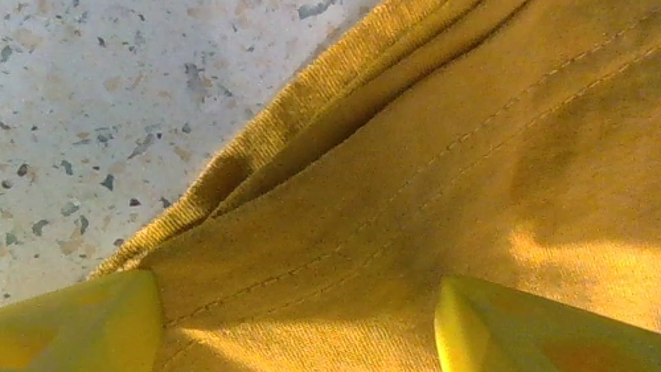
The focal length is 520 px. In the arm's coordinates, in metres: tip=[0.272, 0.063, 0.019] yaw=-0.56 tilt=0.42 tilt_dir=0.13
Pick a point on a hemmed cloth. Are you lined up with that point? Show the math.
Hemmed cloth: at (500, 126)
Spot straight below the gripper: (289, 291)
Gap right in the picture ≈ 0.042 m
Gap up in the picture ≈ 0.029 m
Picture right, in the arm's axes = (cos(yaw), sin(yaw)) = (cos(-0.56), sin(-0.56)) = (0.847, -0.531)
Picture up, in the arm's axes = (-sin(yaw), cos(yaw)) = (0.531, 0.847)
Move = gap right * picture right + gap up * picture up = 0.042 * (0.847, -0.531) + 0.029 * (0.531, 0.847) = (0.051, 0.002) m
Target = tip + move = (0.272, 0.063) + (0.051, 0.002) = (0.323, 0.065) m
Distance to move = sqrt(0.051^2 + 0.002^2) = 0.051 m
Lined up (within 0.02 m)? 0.051 >= 0.02, so no
